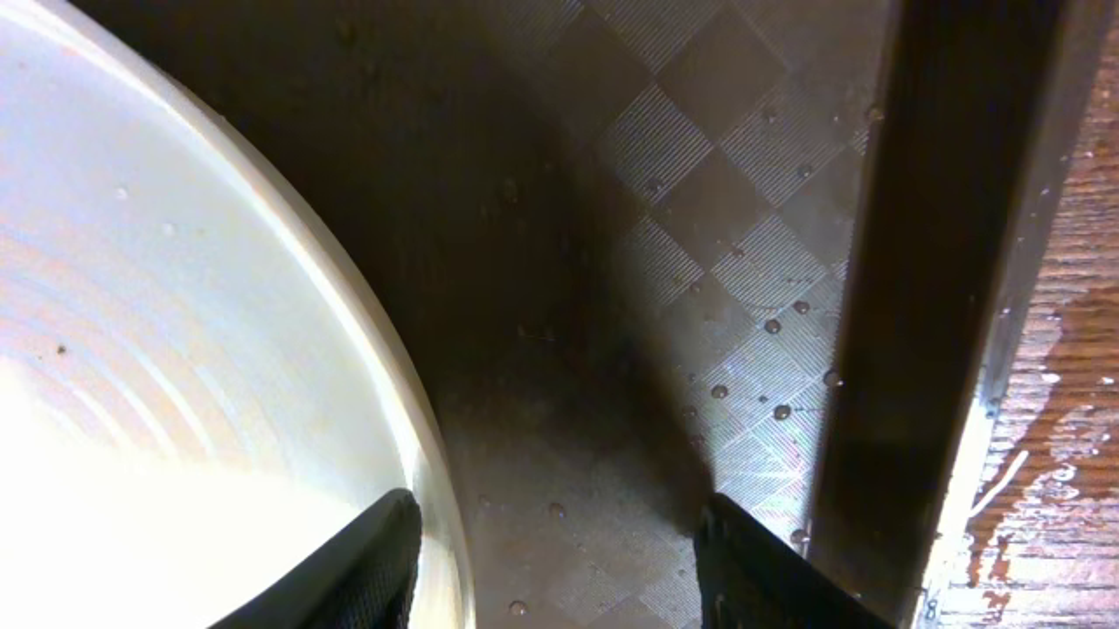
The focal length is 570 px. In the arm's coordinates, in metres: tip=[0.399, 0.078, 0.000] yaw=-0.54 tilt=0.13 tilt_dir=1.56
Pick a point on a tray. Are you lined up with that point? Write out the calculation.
Tray: at (701, 193)
Going straight down, the gripper lands at: (555, 496)
Error right in the picture: about 0.021 m
Error up in the picture: about 0.054 m
Picture right, in the arm's axes = (cos(yaw), sin(yaw)) = (cos(-0.54), sin(-0.54)) = (0.858, -0.514)
Picture up, in the arm's axes = (-sin(yaw), cos(yaw)) = (0.514, 0.858)
Move = error right * picture right + error up * picture up = 0.021 * (0.858, -0.514) + 0.054 * (0.514, 0.858) = (0.046, 0.036) m
New position = tip + move = (0.399, 0.078) + (0.046, 0.036) = (0.445, 0.114) m
Length of the move = sqrt(0.046^2 + 0.036^2) = 0.058 m
Lined up (within 0.02 m)? 0.058 >= 0.02, so no
